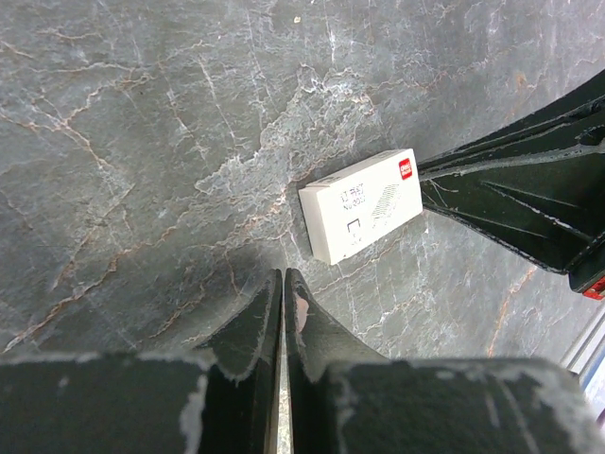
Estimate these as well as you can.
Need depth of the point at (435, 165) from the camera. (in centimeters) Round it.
19 centimeters

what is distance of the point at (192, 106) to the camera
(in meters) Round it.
0.13 meters

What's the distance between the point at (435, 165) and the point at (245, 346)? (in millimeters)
140 millimeters

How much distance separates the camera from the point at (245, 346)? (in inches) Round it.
3 inches

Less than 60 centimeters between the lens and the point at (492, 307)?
yes

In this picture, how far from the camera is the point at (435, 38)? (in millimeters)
220 millimeters

